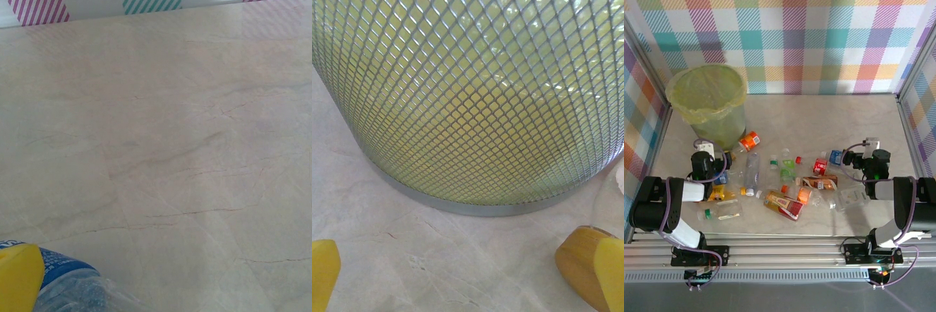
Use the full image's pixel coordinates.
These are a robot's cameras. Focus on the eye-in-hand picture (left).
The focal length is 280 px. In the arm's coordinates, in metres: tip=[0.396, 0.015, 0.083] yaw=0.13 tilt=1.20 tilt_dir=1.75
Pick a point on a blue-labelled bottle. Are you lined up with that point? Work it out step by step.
Blue-labelled bottle: pixel (59, 286)
Where the gripper would land, going straight down: (197, 309)
Gap right in the image ≈ -0.051 m
Gap up in the image ≈ -0.002 m
Image right, in the arm's axes = (cos(yaw), sin(yaw)) = (cos(0.13), sin(0.13)) = (0.992, 0.130)
Image up, in the arm's axes = (-sin(yaw), cos(yaw)) = (-0.130, 0.992)
Move = gap right · image right + gap up · image up = -0.051 · (0.992, 0.130) + (-0.002) · (-0.130, 0.992) = (-0.050, -0.009) m
Target = tip + move = (0.396, 0.015) + (-0.050, -0.009) = (0.346, 0.006) m
Distance to move = √((-0.050)² + (-0.009)²) = 0.051 m
Lined up (within 0.02 m)? 0.051 ≥ 0.02, so no
